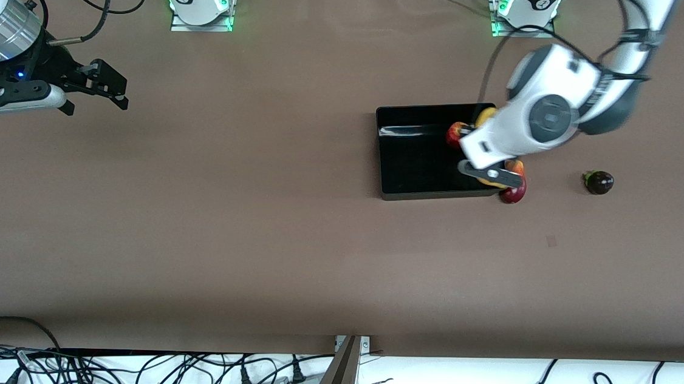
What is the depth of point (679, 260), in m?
1.030
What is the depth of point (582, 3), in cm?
129.1
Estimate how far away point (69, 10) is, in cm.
128.2
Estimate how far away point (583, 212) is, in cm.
107.0
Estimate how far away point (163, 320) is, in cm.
98.0
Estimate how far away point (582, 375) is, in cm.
95.0
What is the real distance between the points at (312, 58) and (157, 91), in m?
0.476
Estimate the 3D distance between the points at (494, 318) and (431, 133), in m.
0.513
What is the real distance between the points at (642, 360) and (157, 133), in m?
1.400
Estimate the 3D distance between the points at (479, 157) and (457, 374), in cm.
56.8
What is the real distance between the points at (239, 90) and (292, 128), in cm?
20.8
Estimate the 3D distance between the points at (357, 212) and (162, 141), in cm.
59.7
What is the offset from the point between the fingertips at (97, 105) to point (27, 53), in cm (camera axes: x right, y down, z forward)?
0.7, -4.6, -14.9
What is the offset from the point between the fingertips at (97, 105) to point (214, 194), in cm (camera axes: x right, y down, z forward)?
4.5, 18.0, 41.7
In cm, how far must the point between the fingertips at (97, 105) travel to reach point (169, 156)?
47.1
